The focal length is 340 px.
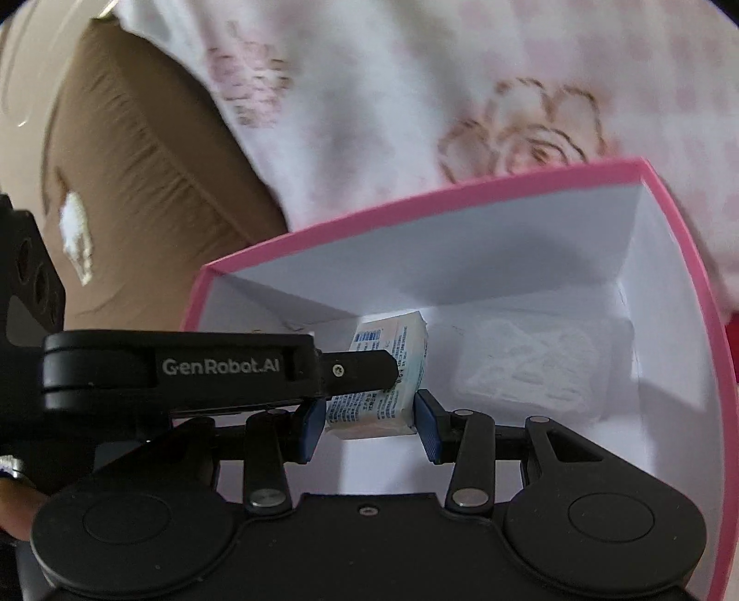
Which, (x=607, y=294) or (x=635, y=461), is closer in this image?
(x=635, y=461)

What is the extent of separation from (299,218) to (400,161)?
92 mm

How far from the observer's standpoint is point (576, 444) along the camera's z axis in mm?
73

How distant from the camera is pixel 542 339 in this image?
18.1cm

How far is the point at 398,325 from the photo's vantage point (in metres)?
0.155

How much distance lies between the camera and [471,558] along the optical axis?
0.138 ft

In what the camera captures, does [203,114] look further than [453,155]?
Yes

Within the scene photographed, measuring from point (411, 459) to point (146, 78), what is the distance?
1.175ft

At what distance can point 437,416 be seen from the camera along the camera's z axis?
106 millimetres

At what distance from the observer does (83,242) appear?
260 mm

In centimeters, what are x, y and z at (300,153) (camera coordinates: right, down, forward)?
(-4.2, -10.3, 19.3)

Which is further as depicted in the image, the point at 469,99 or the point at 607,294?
the point at 607,294

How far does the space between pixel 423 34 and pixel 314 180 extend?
113mm

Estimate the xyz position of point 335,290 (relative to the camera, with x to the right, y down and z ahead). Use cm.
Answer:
(-2.4, -2.2, 24.6)

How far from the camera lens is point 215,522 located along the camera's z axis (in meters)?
0.048

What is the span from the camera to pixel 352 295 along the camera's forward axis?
25.2 centimetres

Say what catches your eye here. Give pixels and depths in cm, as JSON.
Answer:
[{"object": "brown cushion", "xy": [138, 184], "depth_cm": 21.6}, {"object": "pink box", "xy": [417, 202], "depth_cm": 16.1}]

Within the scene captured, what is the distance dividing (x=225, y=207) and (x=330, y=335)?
137 mm
